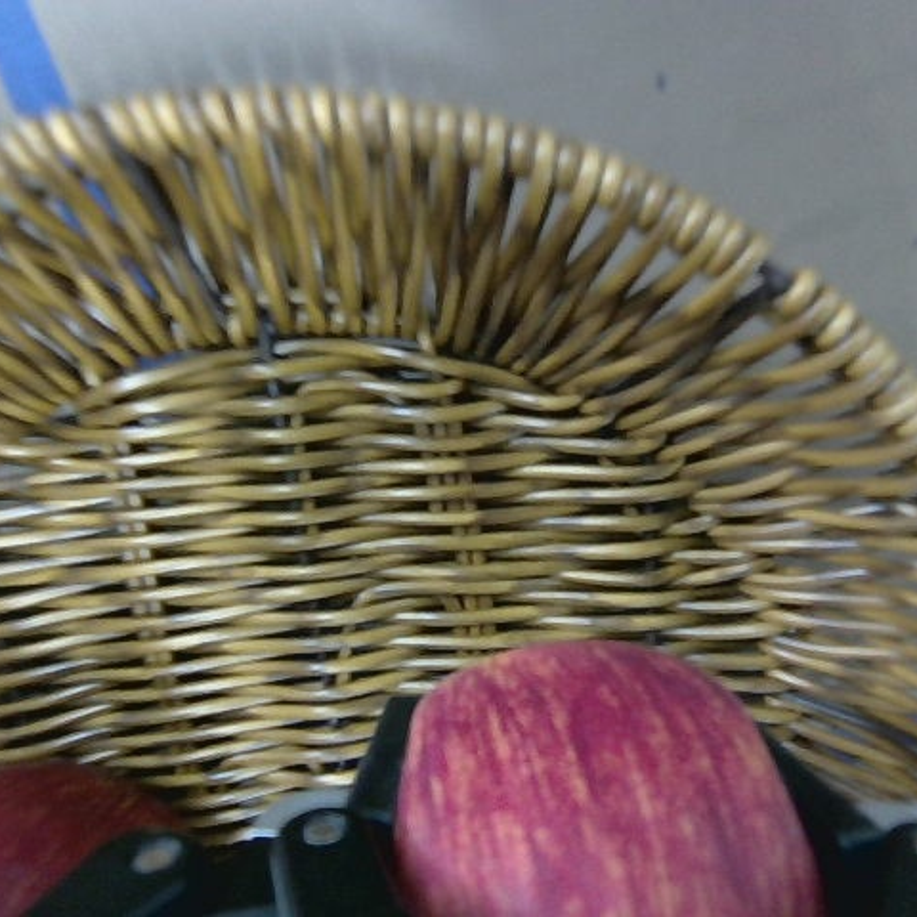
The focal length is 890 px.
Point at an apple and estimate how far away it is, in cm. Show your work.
Pixel: (589, 778)
Edges: (402, 778), (780, 778)
Span in the image = 780 - 402 = 378 px
True span ≈ 4.9 cm
Distance from the camera = focal length × true span / span in the image = 890 × 4.9 / 378 = 11.5 cm
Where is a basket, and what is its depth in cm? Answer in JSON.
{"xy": [289, 402], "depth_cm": 16.8}
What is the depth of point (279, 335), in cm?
16.7
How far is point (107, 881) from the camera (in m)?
0.100
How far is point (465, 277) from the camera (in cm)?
14.9
